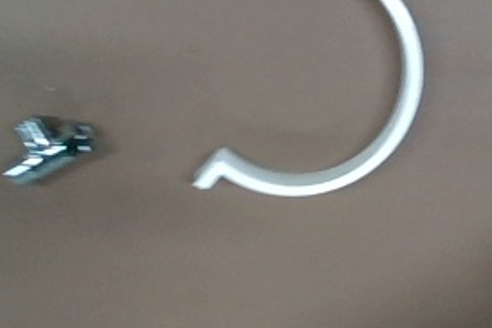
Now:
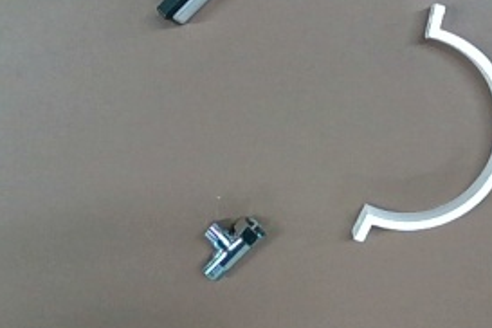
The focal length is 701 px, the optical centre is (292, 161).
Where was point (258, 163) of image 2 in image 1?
[107, 62]
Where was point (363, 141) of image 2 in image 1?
[239, 73]
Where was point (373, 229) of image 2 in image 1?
[222, 180]
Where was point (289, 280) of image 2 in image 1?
[109, 208]
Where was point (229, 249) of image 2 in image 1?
[46, 154]
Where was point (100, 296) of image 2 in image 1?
out of view
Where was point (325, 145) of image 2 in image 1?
[193, 64]
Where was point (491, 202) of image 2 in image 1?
[366, 185]
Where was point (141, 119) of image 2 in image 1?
out of view
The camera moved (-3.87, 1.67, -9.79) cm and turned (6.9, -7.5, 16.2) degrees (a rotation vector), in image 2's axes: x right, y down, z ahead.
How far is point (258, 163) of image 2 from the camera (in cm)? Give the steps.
Match in image 1: (107, 62)
Lens distortion: small
With the camera's turn undone = (107, 62) rotated by (-6.9, 7.5, -16.2) degrees = (194, 189)
Disparity in x = 194 − 258 = -64 px
Pixels from centre = 194 − 292 = -98 px
Depth = (focal length × move right − pixels from centre × move ahead) ÷ disparity = (701 × (-3.87) − (-98) × (-9.79)) ÷ (-64) = (-2712.87 − 959.42) ÷ (-64) = -3672.29 ÷ (-64) = 57.4 cm
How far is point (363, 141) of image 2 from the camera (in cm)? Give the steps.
Match in image 1: (239, 73)
Lens distortion: small
With the camera's turn undone = (239, 73) rotated by (-6.9, 7.5, -16.2) degrees = (319, 162)
Disparity in x = 319 − 363 = -44 px
Pixels from centre = 319 − 292 = 27 px
Depth = (focal length × move right − pixels from centre × move ahead) ÷ disparity = (701 × (-3.87) − 27 × (-9.79)) ÷ (-44) = (-2712.87 − (-264.33)) ÷ (-44) = -2448.54 ÷ (-44) = 55.6 cm
